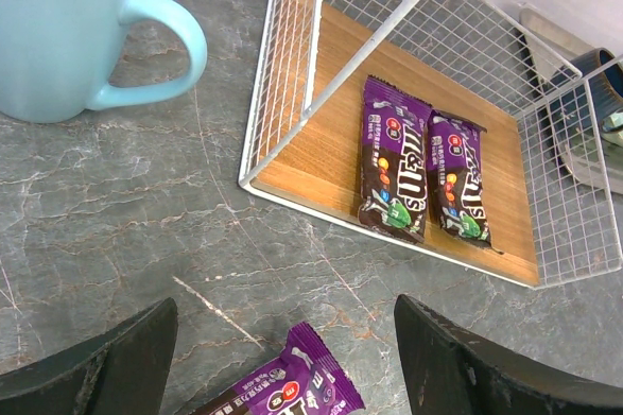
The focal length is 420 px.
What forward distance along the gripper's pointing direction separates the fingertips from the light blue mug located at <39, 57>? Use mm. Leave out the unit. 88
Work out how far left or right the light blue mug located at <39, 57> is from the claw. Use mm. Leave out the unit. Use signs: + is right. -100
